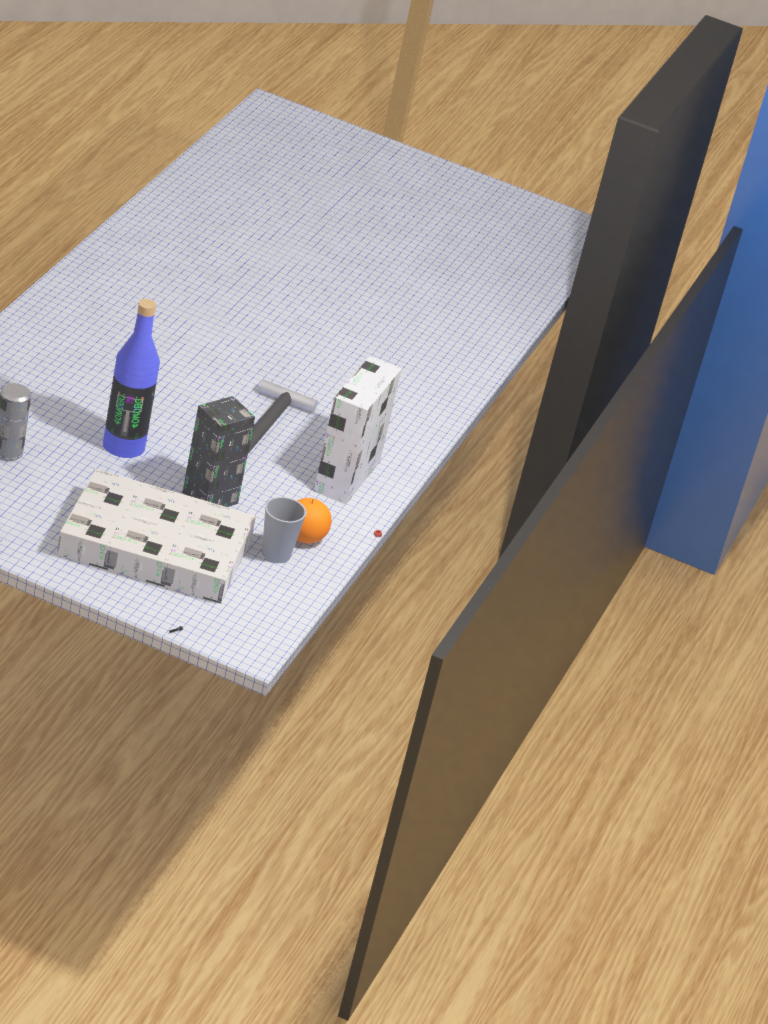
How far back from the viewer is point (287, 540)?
4704 mm

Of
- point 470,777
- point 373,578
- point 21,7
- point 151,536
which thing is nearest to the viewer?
point 151,536

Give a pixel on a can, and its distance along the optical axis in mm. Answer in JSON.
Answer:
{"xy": [13, 420], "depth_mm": 4770}

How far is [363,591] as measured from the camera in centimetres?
575.0

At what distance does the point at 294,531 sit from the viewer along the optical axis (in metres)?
4.696

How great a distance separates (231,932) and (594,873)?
729 millimetres

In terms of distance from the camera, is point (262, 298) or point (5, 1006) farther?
point (262, 298)

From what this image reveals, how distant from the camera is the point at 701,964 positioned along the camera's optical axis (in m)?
5.058

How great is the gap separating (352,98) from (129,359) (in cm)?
282.5

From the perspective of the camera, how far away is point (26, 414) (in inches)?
188.13

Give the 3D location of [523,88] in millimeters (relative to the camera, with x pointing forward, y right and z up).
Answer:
(7695, 386, 1171)

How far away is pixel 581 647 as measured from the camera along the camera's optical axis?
5.730 m

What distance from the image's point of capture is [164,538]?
4.650m

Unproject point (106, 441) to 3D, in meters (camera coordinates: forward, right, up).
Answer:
(4.898, -0.488, 0.124)

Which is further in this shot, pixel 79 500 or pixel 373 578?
pixel 373 578

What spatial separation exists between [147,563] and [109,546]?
0.226 feet

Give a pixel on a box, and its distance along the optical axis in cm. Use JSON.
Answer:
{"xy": [219, 452], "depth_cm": 473.8}

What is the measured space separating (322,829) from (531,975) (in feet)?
1.600

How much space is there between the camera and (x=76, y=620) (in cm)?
550.1
